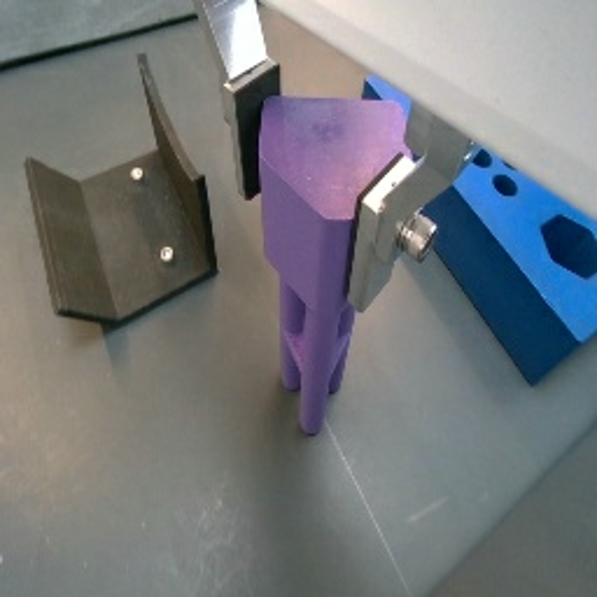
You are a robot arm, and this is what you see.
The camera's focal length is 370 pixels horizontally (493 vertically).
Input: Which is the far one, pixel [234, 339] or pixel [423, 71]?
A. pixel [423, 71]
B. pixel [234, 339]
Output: B.
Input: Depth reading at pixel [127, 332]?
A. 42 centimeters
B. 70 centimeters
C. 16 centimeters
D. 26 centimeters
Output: D.
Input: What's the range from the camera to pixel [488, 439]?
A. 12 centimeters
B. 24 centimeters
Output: B.
